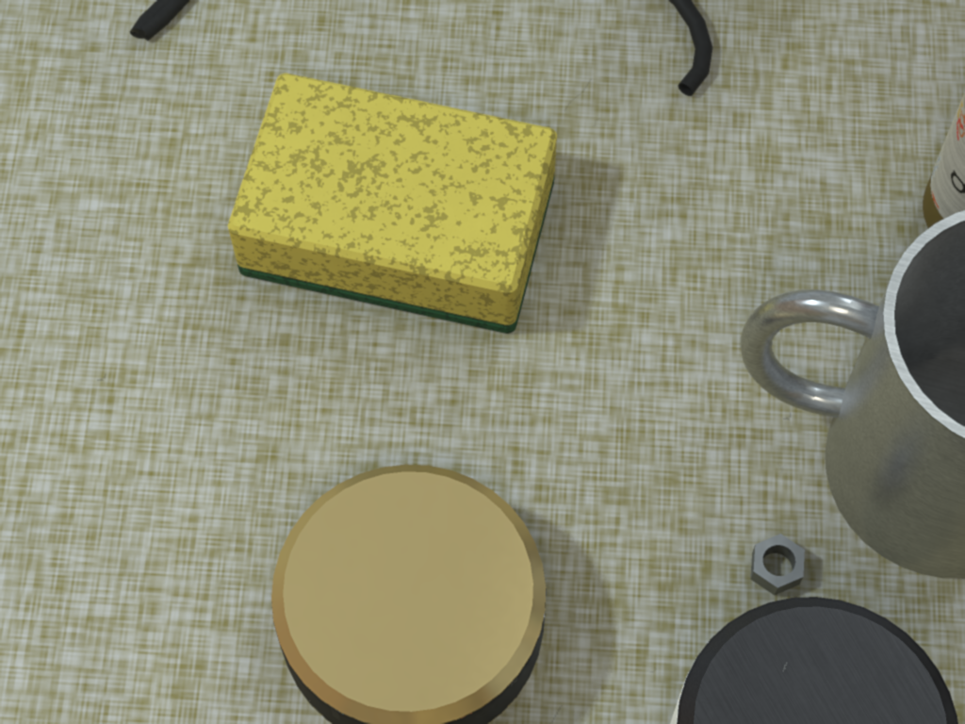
Operator: In this picture, how far from the camera is the mug at x=883, y=408, in cm?
Robot: 57.7 cm
Operator: Roughly how far is the nut at x=784, y=550 from the can at x=409, y=600 in the actual scene, in cm?
Robot: 12.7 cm
Operator: Depth of the nut at x=784, y=550 from the viewer, in cm?
Robot: 64.2 cm
Operator: what is distance of the spot at x=420, y=670 to the camera
Use cm.
Robot: 59.6 cm
Operator: I want to know how far the spot at x=420, y=670 is from the mug at x=883, y=408. Use cm.
Robot: 15.9 cm
Operator: i need the depth for the sponge at x=394, y=202
Use cm.
Robot: 66.2 cm
Operator: Range to the spot at x=316, y=628, in cm?
Robot: 60.1 cm
Operator: Please tell me the depth of the can at x=409, y=600 as seen from the camera. Use cm.
Robot: 60.5 cm
